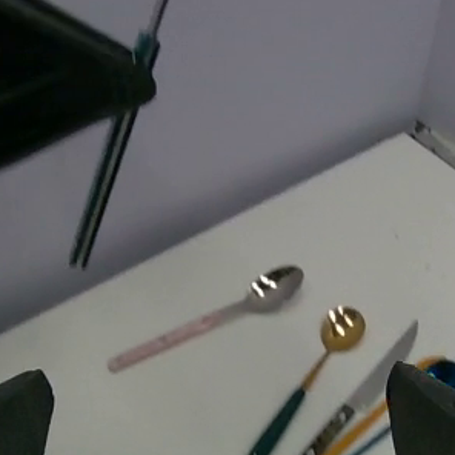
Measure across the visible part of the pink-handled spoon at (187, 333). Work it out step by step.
Physical size ~ 20.9 cm
Edge pixels: (111, 371), (304, 275)
Apparent size = sqrt((304 - 111)**2 + (371 - 275)**2) = 216 px
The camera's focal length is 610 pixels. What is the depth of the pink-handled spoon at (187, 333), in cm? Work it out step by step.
Distance from the camera = focal length * physical size / apparent size = 610 * 20.9 / 216 = 59.0 cm
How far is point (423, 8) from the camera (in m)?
0.686
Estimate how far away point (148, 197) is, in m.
0.645
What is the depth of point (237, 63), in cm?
59.2
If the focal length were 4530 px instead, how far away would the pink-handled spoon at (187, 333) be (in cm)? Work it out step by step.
Distance from the camera = focal length * physical size / apparent size = 4530 * 20.9 / 216 = 438.3 cm
